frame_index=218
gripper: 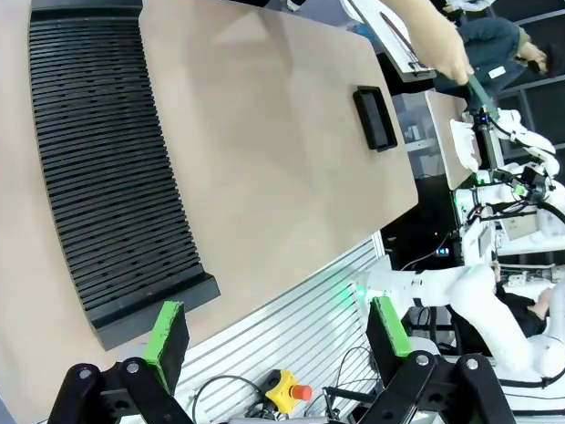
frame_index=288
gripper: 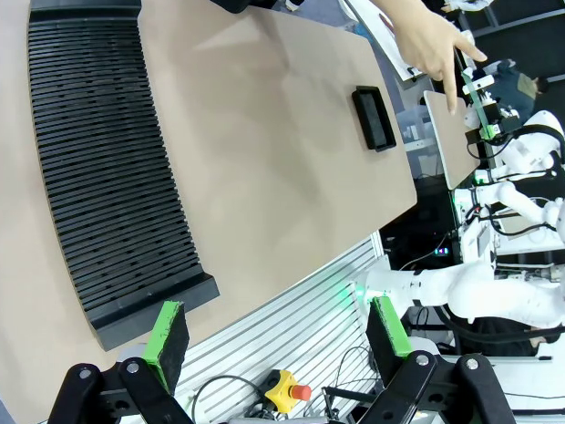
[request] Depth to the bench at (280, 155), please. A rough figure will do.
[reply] 637 millimeters
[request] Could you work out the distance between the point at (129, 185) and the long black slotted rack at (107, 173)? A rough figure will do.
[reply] 35 millimeters
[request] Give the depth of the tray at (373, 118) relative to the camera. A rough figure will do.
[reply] 909 millimeters
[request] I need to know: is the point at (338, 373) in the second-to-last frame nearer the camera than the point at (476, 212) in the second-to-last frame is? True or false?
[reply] true
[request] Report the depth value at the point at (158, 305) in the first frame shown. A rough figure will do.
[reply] 386 millimeters
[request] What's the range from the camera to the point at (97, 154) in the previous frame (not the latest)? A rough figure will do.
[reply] 373 millimeters
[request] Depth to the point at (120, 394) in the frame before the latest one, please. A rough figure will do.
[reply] 90 millimeters
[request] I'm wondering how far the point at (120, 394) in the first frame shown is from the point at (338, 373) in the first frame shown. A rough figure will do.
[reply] 948 millimeters
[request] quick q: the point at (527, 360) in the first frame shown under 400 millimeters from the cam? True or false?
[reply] false
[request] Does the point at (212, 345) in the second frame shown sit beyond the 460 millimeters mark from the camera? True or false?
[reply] true
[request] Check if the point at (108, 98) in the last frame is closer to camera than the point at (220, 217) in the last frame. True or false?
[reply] true
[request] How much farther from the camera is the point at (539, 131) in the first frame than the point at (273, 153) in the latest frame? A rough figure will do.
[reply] 2853 millimeters
